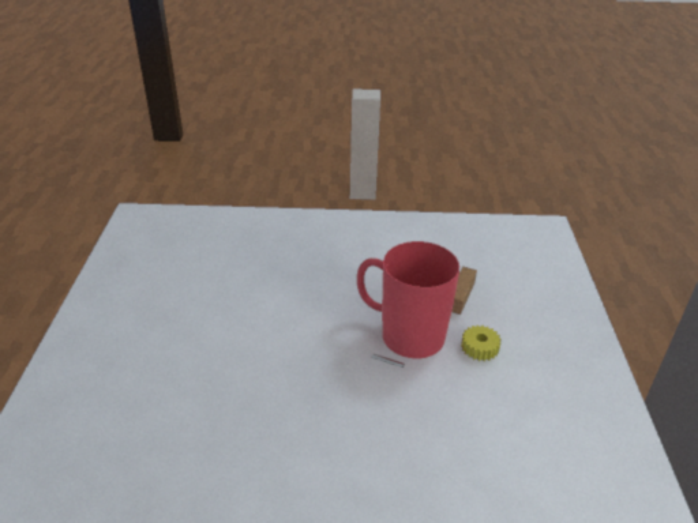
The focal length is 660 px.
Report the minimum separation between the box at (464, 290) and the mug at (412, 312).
0.9 in
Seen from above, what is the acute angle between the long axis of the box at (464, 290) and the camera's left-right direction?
66 degrees
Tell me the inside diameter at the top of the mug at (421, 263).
3.2 in
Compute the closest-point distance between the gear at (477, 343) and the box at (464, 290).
1.4 in
